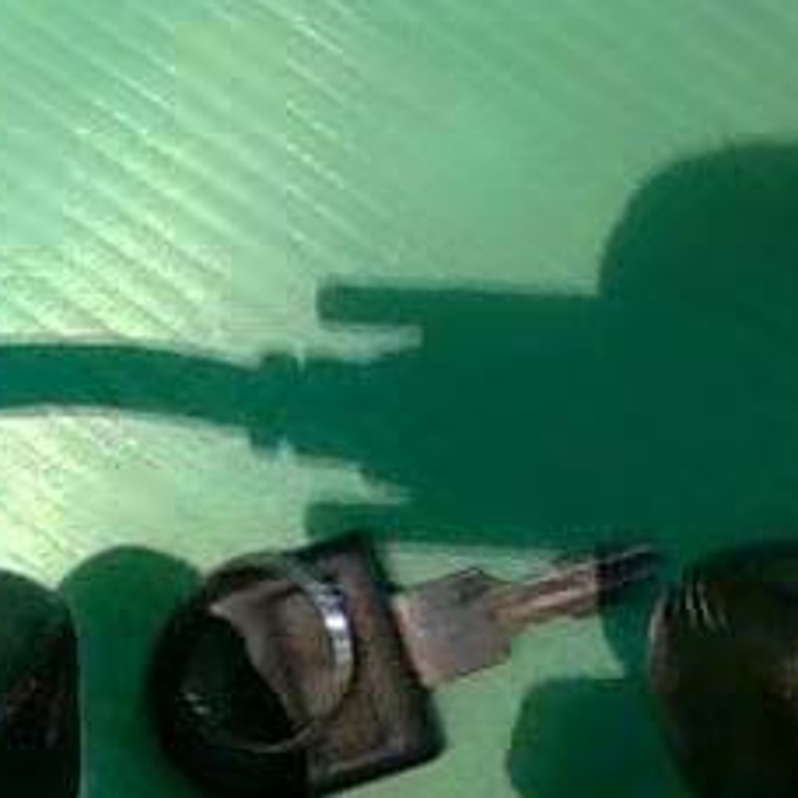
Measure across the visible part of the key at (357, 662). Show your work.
Actual size ≈ 4.0 cm
Endpoints: (152, 710), (612, 603)
Apparent size = √((612 − 152)² + (710 − 603)²) = 472 px
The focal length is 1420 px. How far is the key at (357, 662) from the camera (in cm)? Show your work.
Distance = focal length × actual size / apparent size = 1420 × 4.0 / 472 = 12.0 cm
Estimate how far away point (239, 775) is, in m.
0.116
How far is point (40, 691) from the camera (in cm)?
9.2
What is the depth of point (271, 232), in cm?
12.1
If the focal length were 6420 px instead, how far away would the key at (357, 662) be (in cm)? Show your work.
Distance = focal length × actual size / apparent size = 6420 × 4.0 / 472 = 54.4 cm
